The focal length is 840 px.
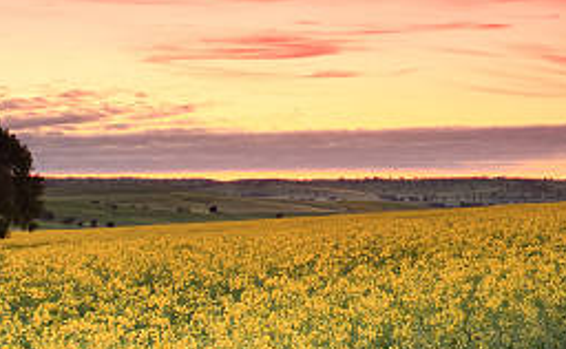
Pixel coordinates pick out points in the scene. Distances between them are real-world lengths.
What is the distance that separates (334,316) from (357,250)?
14.7 m

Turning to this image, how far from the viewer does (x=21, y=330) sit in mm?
12743

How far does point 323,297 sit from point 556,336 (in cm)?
406

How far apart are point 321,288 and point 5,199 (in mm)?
34096

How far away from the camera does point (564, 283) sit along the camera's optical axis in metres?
13.5

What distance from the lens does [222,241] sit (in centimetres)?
3096

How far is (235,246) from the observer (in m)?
28.5

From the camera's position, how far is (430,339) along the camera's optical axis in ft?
33.4

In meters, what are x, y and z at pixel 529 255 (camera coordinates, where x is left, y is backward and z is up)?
(-6.07, -20.37, -2.00)

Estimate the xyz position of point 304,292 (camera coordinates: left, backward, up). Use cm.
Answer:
(-36, -1433, -206)

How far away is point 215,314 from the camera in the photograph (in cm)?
1382

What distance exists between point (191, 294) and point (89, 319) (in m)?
3.32

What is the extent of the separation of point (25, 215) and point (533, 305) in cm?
4043

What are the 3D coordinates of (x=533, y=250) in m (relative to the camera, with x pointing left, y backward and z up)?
(-6.73, -22.20, -2.06)

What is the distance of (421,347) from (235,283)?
867cm

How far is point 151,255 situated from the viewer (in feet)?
87.1

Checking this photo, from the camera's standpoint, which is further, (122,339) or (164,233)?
(164,233)

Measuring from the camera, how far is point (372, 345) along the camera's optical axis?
9.83 metres

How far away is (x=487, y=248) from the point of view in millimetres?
23550
